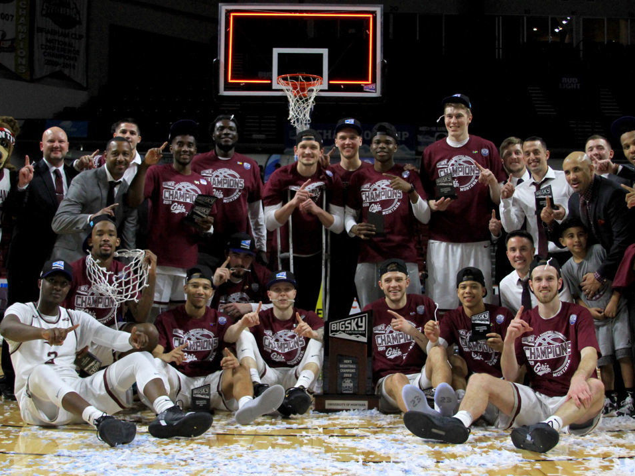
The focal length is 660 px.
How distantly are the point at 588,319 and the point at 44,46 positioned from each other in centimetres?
1973

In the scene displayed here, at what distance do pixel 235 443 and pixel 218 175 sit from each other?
3.05 metres

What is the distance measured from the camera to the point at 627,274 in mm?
5137

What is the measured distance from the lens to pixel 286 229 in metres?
6.78

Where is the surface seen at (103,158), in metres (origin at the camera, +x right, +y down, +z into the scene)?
(-2.13, -0.79, 6.64)

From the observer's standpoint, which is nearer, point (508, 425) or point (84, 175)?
point (508, 425)

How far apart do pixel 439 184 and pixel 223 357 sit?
239 centimetres

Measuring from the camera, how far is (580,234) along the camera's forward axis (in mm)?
5602

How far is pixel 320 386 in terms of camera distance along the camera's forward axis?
19.4 ft

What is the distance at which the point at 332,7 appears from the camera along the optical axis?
357 inches

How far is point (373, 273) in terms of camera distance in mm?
6229

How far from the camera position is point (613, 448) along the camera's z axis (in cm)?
412

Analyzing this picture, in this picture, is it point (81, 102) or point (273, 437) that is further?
point (81, 102)

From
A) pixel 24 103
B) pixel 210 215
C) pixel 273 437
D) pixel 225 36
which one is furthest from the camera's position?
pixel 24 103

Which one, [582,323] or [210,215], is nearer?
[582,323]

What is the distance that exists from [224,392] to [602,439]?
2.77m

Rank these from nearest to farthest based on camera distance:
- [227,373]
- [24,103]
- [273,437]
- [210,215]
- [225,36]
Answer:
[273,437] < [227,373] < [210,215] < [225,36] < [24,103]

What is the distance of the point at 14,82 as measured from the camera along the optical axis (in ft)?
65.8

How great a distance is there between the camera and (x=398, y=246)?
6139 millimetres

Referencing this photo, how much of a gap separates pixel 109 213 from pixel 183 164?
104cm

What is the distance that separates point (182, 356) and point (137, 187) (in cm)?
167

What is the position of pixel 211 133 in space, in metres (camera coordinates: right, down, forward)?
(-1.07, -1.06, 6.73)

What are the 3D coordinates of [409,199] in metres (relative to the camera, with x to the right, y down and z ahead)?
(0.87, -0.36, 6.28)
